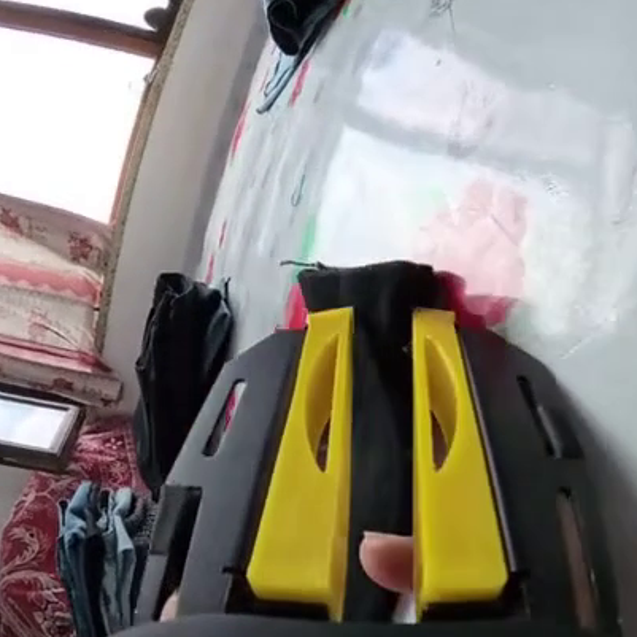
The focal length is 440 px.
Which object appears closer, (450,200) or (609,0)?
(609,0)

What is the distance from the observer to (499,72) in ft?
0.632

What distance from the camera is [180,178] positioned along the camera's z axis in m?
1.943

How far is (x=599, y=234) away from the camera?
0.125m

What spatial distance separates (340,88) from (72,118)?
194.3cm

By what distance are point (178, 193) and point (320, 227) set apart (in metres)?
1.744

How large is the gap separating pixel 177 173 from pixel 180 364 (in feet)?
4.789

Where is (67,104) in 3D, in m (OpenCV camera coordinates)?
(-1.201, -1.003, 1.795)

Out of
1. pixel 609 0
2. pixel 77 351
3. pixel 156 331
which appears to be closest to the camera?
pixel 609 0

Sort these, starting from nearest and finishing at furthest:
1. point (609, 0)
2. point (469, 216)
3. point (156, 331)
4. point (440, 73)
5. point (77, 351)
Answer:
point (609, 0), point (469, 216), point (440, 73), point (156, 331), point (77, 351)

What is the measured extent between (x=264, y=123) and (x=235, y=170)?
363 millimetres

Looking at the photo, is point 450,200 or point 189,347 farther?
point 189,347

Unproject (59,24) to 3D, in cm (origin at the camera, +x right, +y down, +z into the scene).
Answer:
(-124.4, -136.9, 164.3)

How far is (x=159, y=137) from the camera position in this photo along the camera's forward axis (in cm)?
185.7

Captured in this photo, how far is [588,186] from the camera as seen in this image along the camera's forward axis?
0.434 feet

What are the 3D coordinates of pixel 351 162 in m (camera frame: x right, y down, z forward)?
(0.027, -0.134, 0.369)

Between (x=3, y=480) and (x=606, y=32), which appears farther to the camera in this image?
(x=3, y=480)

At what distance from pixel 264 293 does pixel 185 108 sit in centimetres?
165.9

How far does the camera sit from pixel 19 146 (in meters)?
1.760

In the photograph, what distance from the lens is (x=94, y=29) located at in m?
1.712

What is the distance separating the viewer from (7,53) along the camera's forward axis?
1.598 metres

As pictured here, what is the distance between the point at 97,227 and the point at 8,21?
3.705 ft

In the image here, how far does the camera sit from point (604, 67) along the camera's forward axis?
128mm
